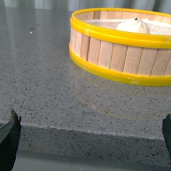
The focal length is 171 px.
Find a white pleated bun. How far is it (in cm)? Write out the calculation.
Position in the image: (133, 25)
Edges: (119, 23), (148, 26)
Span in pixels = √((148 - 119)² + (26 - 23)²) = 29 px
Real span ≈ 4.6 cm
Depth = focal length · real span / span in pixels = 171 · 4.6 / 29 = 27.1 cm
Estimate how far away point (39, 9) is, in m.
0.756
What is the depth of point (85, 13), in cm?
34.0
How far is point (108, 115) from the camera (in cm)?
17.6
